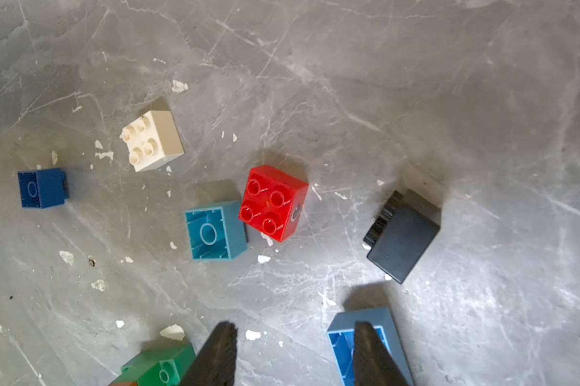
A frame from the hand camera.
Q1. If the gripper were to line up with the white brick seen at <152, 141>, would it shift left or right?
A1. Left for the white brick seen at <152, 141>.

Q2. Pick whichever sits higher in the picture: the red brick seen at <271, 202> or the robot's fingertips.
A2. In the picture, the red brick seen at <271, 202> appears higher than the robot's fingertips.

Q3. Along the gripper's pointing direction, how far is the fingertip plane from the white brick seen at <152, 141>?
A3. Around 14.0 centimetres to go.

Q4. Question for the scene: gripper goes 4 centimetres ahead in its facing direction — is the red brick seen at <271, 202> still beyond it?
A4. Yep

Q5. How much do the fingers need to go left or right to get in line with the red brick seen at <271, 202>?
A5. Should be 1.0 centimetres to the left.

